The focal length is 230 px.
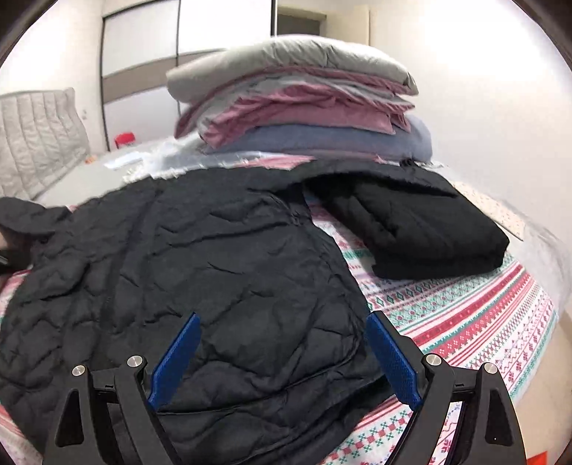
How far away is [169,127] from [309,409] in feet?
7.335

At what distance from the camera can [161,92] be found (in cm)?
154.4

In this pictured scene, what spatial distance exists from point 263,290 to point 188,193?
274 millimetres

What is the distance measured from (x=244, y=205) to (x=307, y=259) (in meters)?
0.133

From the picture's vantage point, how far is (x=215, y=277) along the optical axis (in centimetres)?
22.8

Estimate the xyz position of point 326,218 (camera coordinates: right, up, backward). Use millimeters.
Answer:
(70, 24, -390)

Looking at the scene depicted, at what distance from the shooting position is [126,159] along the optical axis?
2.879ft

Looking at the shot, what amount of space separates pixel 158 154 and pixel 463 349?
1.148m

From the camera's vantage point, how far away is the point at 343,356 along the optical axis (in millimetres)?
161

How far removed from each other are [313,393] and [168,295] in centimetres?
16.8

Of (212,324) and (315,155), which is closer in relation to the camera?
(212,324)

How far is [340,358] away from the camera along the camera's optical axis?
159 mm

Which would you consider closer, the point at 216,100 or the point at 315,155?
the point at 216,100

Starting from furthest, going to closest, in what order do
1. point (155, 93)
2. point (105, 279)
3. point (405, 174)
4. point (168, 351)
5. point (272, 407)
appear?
point (155, 93)
point (405, 174)
point (105, 279)
point (272, 407)
point (168, 351)

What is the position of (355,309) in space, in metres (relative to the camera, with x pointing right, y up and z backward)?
(0.066, -0.072, -0.202)

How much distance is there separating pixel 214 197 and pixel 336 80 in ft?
1.862

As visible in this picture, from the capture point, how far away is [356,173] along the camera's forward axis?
0.389 meters

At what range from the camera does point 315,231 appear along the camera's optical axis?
30.6cm

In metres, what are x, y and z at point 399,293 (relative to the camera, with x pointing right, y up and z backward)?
(0.140, -0.073, -0.248)

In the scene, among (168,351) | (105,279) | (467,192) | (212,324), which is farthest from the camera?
(467,192)

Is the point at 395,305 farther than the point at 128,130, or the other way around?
the point at 128,130

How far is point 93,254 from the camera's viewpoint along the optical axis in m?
0.249

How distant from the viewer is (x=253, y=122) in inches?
25.24
